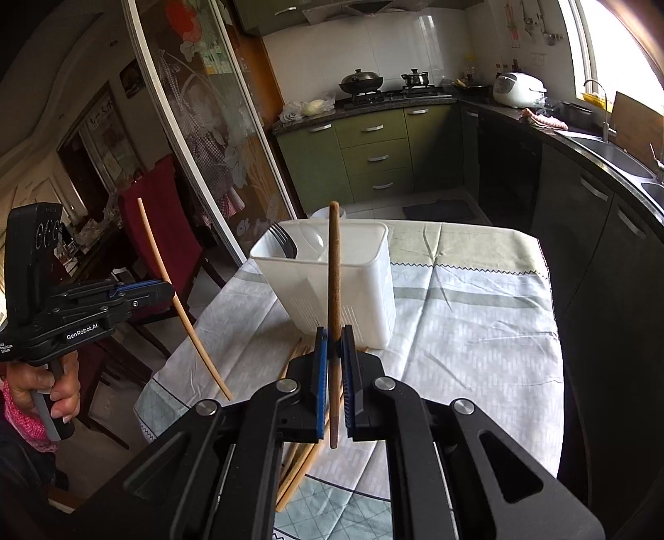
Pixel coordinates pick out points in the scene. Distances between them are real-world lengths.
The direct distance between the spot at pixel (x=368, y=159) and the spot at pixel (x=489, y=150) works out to 0.83 m.
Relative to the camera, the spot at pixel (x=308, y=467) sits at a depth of 0.23 m.
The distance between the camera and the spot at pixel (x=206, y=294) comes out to 1.73 m.
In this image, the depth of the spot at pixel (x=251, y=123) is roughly 1.28 m.
